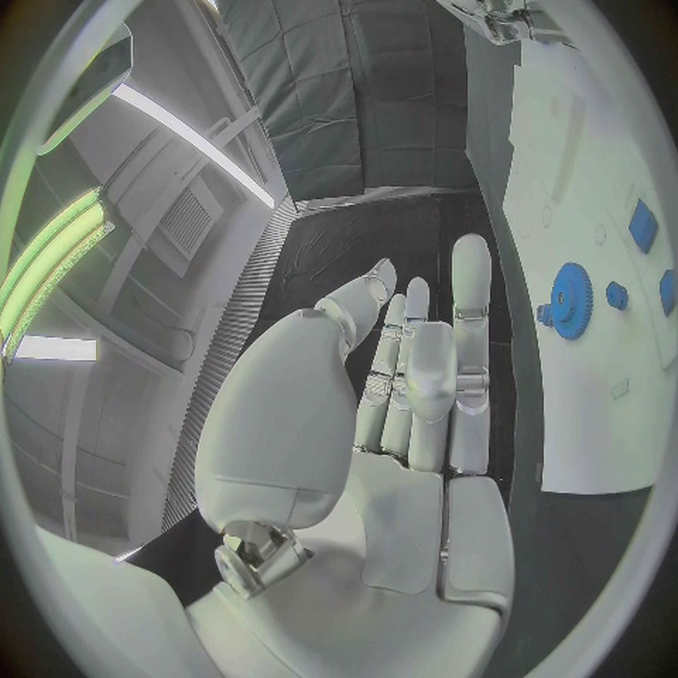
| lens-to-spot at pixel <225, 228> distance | 60.2 inches |
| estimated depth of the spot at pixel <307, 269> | 43.5 inches |
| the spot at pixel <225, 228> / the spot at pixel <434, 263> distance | 71.5 inches |
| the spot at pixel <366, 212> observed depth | 43.7 inches |
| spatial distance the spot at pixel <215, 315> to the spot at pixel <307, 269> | 35.6 inches |
